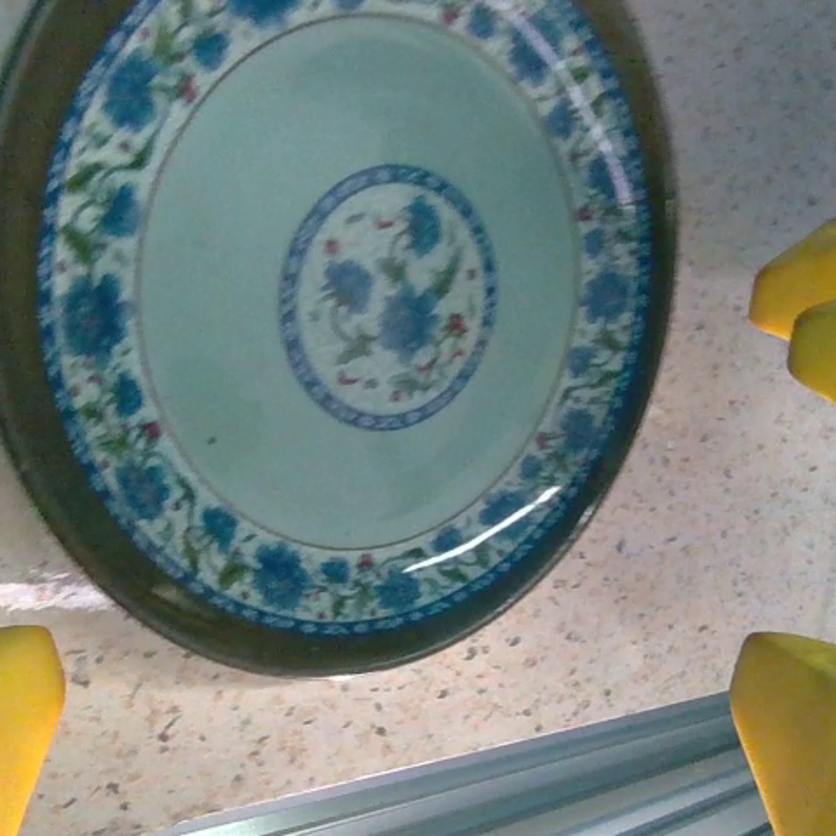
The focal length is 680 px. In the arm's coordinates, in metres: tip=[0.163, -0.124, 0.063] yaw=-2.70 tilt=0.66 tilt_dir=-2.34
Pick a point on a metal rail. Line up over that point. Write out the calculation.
Metal rail: pixel (559, 767)
Going straight down, the gripper lands at: (255, 549)
Offset right in the image: about 0.102 m
Offset up in the image: about -0.107 m
Image right, in the arm's axes = (cos(yaw), sin(yaw)) = (cos(-2.70), sin(-2.70)) = (-0.904, -0.427)
Image up, in the arm's axes = (-sin(yaw), cos(yaw)) = (0.427, -0.904)
Move = offset right * image right + offset up * image up = 0.102 * (-0.904, -0.427) + (-0.107) * (0.427, -0.904) = (-0.138, 0.053) m
New position = tip + move = (0.163, -0.124) + (-0.138, 0.053) = (0.025, -0.071) m
Distance to move = sqrt((-0.138)^2 + 0.053^2) = 0.148 m
Lined up before the move (within 0.02 m)? 0.148 >= 0.02, so no
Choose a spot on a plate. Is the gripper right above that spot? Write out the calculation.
Plate: pixel (333, 314)
Going straight down, the gripper lands at: (255, 549)
Offset right in the image: about 0.022 m
Offset up in the image: about 0.043 m
Image right, in the arm's axes = (cos(yaw), sin(yaw)) = (cos(-2.70), sin(-2.70)) = (-0.904, -0.427)
Image up, in the arm's axes = (-sin(yaw), cos(yaw)) = (0.427, -0.904)
Move = offset right * image right + offset up * image up = 0.022 * (-0.904, -0.427) + 0.043 * (0.427, -0.904) = (-0.002, -0.048) m
New position = tip + move = (0.163, -0.124) + (-0.002, -0.048) = (0.161, -0.172) m
Distance to move = sqrt((-0.002)^2 + (-0.048)^2) = 0.048 m
Lined up (within 0.02 m)? 0.048 >= 0.02, so no
